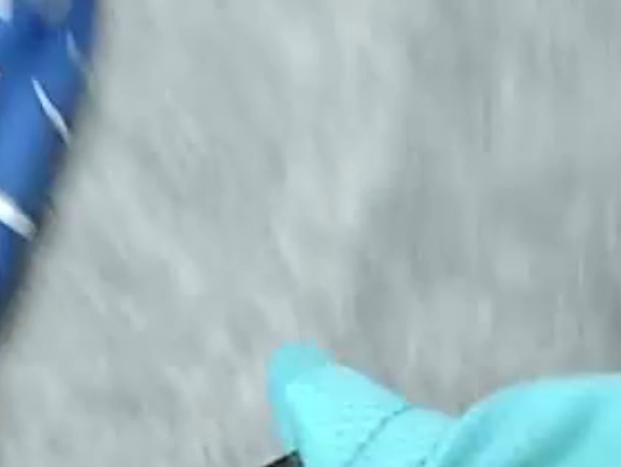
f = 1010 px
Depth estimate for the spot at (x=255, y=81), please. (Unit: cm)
around 26.3 cm
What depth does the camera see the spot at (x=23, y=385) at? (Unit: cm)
around 26.5 cm
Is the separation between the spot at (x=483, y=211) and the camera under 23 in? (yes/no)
yes
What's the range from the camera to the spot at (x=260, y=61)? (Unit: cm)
around 26.3 cm
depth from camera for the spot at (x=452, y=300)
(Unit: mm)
around 253 mm
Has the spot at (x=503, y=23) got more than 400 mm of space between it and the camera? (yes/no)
no
